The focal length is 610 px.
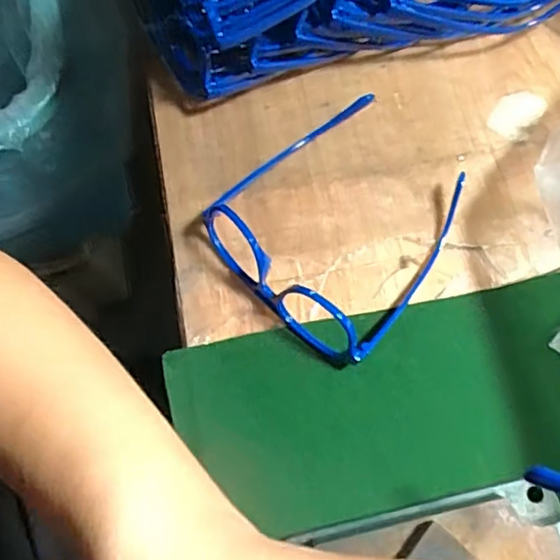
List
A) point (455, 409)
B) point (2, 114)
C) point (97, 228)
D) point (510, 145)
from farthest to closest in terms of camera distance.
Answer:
point (97, 228) > point (2, 114) > point (510, 145) > point (455, 409)

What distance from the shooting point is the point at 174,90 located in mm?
413

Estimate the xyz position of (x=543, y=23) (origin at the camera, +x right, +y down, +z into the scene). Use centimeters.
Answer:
(17.5, -17.1, 38.6)

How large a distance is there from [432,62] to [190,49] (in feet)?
0.533

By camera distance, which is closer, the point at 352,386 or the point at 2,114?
the point at 352,386

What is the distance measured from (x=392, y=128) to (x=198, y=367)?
0.193m

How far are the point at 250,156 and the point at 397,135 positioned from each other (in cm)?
9.6

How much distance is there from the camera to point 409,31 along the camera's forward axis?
1.274 ft

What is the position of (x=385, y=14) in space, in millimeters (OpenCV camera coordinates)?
(65, -163, 364)

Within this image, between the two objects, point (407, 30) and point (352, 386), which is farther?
point (407, 30)

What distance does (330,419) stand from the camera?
0.342 meters

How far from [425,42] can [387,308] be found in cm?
18.8

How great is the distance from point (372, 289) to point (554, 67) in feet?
0.668

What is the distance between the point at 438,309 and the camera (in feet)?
1.163

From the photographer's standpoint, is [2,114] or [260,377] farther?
[2,114]

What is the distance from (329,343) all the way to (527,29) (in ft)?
0.831

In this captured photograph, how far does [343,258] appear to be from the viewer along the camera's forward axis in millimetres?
368

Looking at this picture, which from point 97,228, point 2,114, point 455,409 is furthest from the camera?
point 97,228

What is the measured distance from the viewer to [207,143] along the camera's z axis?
0.397 metres

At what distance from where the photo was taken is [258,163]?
15.35 inches

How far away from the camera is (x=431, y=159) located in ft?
1.255

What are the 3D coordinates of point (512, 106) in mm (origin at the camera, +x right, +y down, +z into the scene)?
(155, -115, 392)

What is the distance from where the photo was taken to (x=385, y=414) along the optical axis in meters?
0.342
